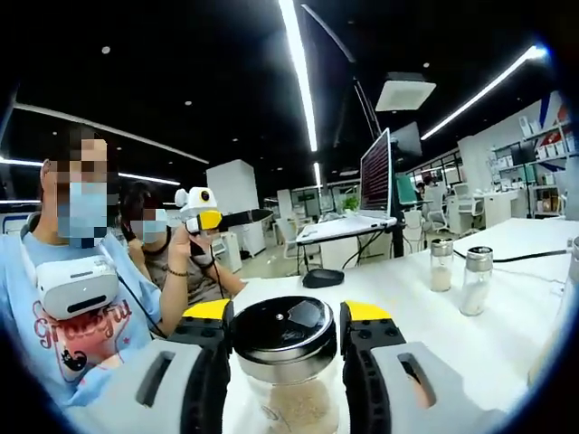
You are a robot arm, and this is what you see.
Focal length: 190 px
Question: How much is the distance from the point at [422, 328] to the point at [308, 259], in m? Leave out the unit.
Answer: 2.67

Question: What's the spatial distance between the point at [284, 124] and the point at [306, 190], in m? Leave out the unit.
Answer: 2.23

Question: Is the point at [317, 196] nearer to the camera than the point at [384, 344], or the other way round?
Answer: point at [384, 344]

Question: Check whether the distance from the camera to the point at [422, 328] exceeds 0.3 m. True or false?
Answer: false

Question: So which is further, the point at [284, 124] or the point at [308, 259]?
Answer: point at [284, 124]

